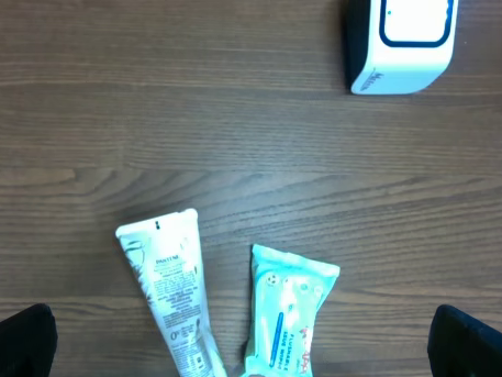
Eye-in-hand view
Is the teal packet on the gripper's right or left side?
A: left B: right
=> B
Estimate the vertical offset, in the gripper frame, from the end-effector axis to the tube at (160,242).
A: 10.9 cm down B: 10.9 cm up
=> A
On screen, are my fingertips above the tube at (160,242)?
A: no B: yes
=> A
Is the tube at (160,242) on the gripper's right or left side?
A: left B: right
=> A
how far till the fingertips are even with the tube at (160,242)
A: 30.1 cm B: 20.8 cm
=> B
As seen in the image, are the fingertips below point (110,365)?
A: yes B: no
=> B
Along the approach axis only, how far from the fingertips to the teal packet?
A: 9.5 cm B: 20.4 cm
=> B
